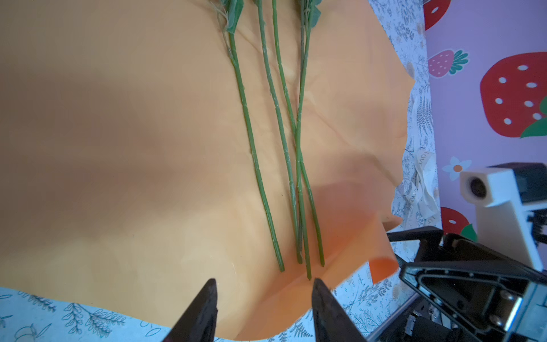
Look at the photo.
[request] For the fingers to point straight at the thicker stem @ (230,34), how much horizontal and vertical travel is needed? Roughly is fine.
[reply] left: 35 millimeters and up: 125 millimeters
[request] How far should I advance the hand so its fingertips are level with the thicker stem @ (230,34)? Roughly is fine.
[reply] approximately 189 millimeters
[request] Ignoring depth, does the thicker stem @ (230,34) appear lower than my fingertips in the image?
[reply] no
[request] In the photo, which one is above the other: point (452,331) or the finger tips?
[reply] the finger tips
